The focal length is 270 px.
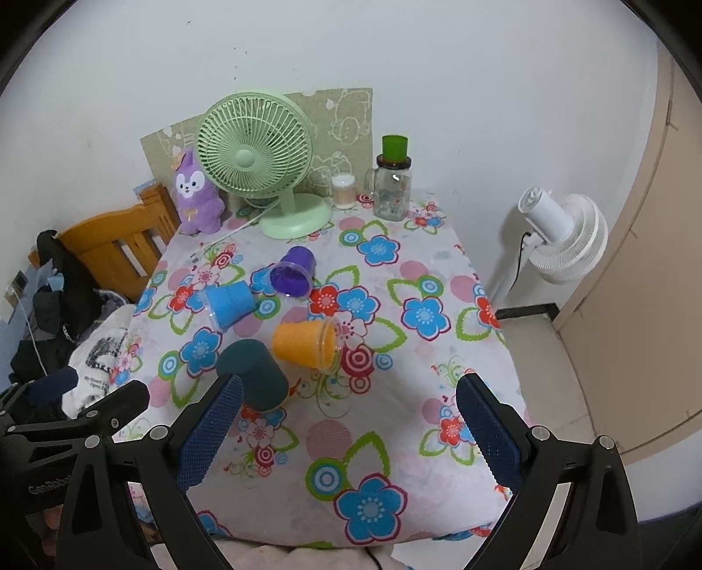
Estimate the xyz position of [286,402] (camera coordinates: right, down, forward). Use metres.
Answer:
(-0.087, 0.142, 0.348)

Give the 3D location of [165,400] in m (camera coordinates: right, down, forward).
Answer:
(-0.299, 0.164, 0.343)

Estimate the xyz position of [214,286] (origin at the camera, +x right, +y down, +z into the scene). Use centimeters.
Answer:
(-27.1, -2.6, 49.6)

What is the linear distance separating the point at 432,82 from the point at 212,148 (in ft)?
1.647

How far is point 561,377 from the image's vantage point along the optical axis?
101.6cm

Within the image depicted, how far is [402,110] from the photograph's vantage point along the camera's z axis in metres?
0.514

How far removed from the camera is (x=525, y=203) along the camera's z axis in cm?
58.8

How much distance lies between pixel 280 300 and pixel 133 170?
625mm

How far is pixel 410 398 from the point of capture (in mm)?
342

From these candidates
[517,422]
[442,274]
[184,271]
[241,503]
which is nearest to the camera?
[517,422]

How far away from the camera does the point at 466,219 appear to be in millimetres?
769

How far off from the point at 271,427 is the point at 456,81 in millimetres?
787

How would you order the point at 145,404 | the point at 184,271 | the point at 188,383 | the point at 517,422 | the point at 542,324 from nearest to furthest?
the point at 517,422 → the point at 145,404 → the point at 188,383 → the point at 184,271 → the point at 542,324

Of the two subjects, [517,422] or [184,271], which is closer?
[517,422]

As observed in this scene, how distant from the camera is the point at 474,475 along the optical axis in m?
0.265

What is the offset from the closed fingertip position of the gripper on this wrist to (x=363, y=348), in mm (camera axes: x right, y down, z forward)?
(20, 36, 267)

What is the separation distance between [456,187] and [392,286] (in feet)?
1.416

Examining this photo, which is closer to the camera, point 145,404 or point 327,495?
point 145,404

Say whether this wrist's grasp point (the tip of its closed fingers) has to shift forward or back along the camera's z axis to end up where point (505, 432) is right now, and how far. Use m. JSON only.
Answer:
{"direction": "back", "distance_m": 0.060}

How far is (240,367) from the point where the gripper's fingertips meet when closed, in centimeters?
18.2

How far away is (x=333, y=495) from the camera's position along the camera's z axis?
265mm

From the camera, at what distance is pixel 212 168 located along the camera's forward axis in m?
0.409

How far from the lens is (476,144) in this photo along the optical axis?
577mm

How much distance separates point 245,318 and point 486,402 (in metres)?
0.423

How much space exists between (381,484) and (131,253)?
3.333 ft

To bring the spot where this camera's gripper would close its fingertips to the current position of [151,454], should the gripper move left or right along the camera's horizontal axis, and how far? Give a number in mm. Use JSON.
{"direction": "left", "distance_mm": 60}

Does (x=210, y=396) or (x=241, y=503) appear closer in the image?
(x=210, y=396)
